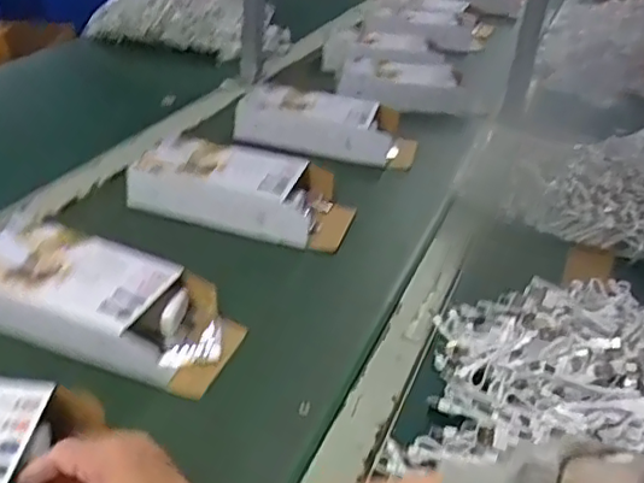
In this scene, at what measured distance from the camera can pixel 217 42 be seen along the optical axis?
1.254 metres

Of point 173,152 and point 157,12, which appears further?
point 157,12

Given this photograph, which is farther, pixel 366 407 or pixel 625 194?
pixel 625 194

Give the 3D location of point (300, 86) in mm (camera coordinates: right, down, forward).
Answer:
(-37, -271, 1187)

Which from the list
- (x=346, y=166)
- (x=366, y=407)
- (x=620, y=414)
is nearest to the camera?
(x=620, y=414)

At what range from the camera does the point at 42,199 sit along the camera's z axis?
781 mm

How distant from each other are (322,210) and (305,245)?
0.075 metres

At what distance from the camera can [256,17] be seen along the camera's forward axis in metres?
1.098

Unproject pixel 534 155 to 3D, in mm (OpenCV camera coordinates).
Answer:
(236, -95, 766)

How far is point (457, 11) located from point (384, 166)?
72.0 centimetres

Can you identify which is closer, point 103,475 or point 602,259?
point 103,475

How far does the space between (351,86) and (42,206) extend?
0.532 metres

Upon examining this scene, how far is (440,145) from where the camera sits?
1.024m

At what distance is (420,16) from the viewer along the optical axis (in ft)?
4.791

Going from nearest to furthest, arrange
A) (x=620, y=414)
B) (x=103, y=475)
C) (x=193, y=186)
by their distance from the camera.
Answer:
1. (x=103, y=475)
2. (x=620, y=414)
3. (x=193, y=186)

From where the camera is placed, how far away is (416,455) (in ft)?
1.648

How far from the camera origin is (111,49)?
1.340 meters

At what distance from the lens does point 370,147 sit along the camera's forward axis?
947 mm

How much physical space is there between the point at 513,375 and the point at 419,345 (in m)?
0.121

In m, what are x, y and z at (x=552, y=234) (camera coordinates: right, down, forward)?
(0.261, -0.008, 0.784)

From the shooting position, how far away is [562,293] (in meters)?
0.588

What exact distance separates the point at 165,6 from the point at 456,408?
961 millimetres

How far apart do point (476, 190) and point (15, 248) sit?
495mm
